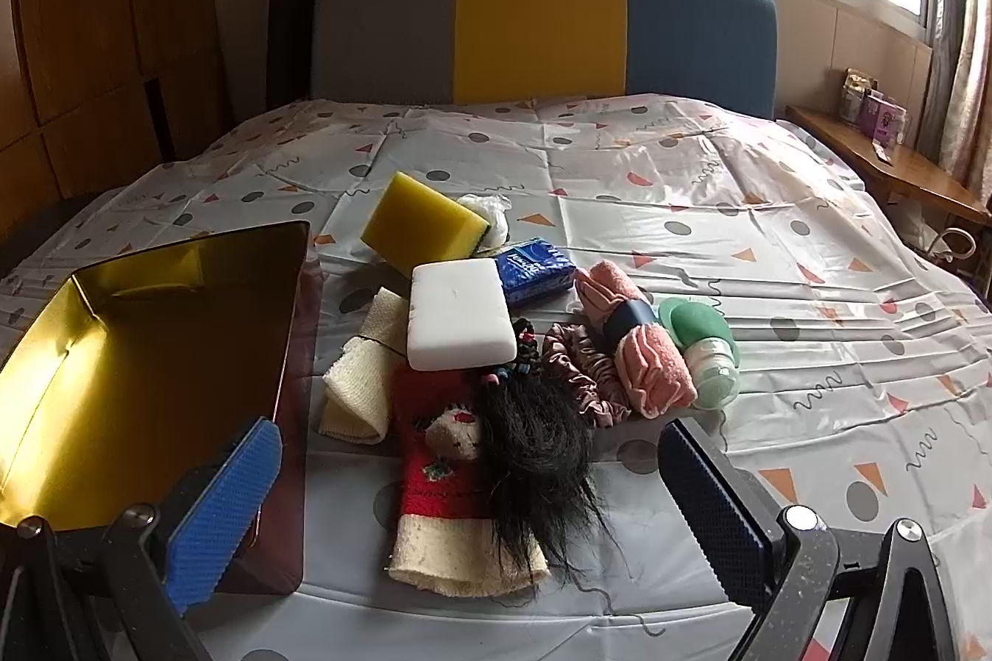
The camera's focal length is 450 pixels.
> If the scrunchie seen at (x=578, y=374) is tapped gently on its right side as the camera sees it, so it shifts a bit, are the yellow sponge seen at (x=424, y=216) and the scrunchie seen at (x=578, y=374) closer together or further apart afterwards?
closer together
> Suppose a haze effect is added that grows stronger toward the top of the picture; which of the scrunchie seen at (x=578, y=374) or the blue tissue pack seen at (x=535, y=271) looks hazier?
the blue tissue pack
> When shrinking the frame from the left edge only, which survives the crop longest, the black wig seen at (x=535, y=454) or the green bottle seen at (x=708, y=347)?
the green bottle
